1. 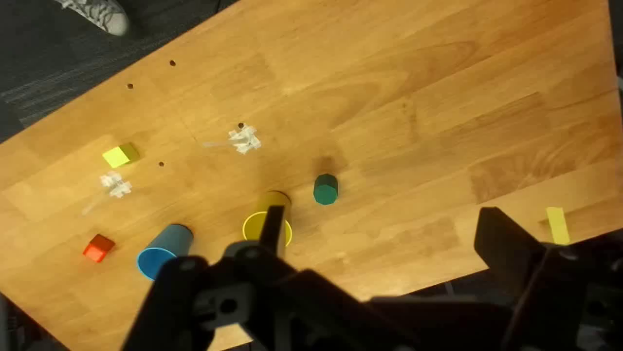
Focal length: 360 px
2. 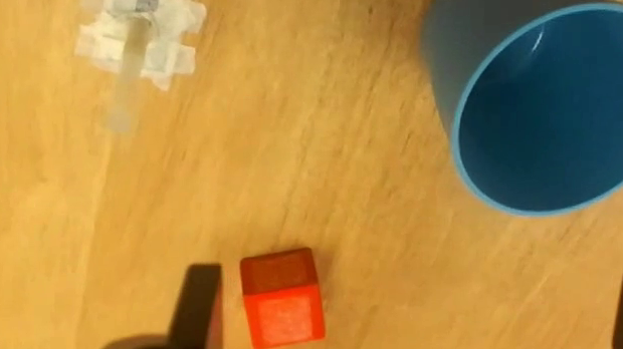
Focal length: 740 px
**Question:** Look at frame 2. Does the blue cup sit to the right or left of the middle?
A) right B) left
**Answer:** A)

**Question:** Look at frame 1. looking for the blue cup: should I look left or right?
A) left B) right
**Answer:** A)

